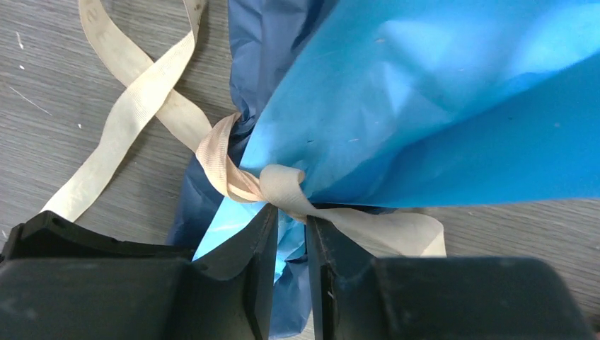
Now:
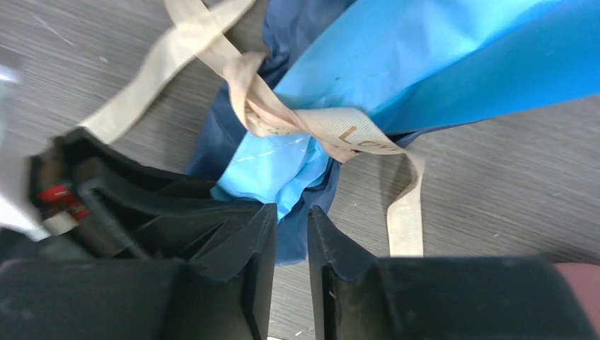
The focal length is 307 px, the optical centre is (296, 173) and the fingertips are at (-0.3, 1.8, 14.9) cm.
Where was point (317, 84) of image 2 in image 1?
[287, 147]
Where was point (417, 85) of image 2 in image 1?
[398, 151]
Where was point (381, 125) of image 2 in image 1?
[362, 193]
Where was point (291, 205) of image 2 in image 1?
[282, 269]
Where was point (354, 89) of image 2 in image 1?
[327, 154]
